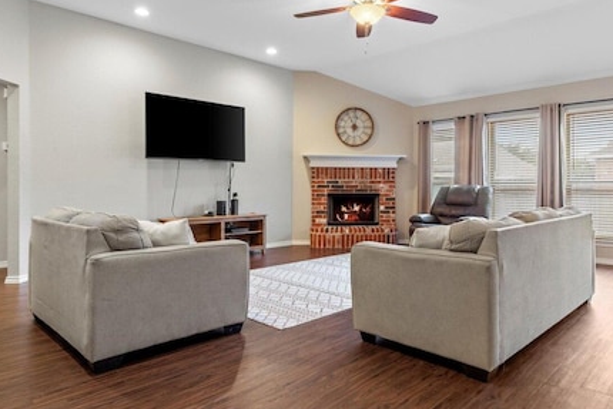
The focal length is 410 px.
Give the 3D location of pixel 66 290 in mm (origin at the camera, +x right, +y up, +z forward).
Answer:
(-1422, -519, 2645)

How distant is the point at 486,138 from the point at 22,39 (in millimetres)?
6199

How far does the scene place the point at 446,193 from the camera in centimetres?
627

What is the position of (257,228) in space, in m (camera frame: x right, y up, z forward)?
(-0.72, -0.38, 6.42)

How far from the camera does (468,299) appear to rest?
6.67 ft

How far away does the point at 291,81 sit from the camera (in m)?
7.11

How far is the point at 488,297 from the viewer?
6.45 feet

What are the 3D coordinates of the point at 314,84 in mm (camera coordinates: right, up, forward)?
(178, 2070, 7125)

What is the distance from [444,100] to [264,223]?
3.73 metres

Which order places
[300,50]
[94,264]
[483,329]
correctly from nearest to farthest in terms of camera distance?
[483,329] < [94,264] < [300,50]

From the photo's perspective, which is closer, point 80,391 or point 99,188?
point 80,391

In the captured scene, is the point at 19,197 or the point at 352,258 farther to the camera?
the point at 19,197

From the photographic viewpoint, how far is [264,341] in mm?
2703

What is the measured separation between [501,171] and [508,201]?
498 millimetres

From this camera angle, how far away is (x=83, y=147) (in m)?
5.15

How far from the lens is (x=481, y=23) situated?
4486 mm

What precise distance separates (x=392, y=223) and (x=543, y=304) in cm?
452

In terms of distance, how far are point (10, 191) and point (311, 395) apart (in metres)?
4.31

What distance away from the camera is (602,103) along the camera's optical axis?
5.11 m

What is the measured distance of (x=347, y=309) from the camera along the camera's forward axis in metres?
3.31

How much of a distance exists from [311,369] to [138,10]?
4.45 meters

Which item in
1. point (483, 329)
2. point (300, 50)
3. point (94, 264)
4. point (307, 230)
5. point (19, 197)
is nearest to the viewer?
point (483, 329)
